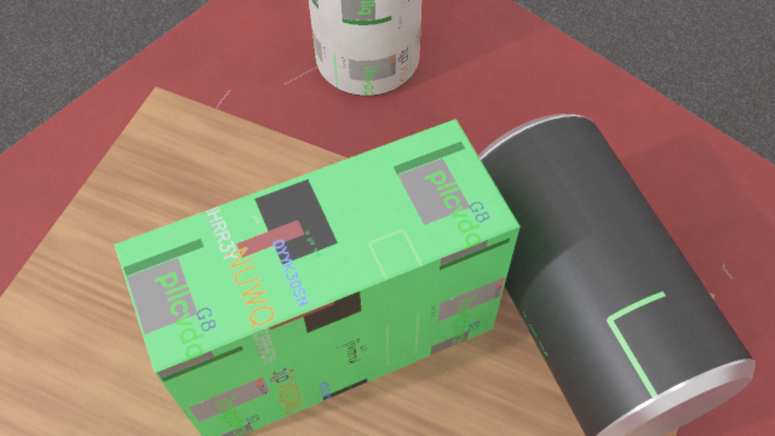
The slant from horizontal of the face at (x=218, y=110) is 4 degrees.
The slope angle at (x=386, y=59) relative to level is 90 degrees.
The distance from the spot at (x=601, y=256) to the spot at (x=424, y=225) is 3 in.
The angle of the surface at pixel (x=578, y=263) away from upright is 63 degrees.
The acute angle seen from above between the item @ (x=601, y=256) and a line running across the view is 67 degrees.
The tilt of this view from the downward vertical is 30 degrees.
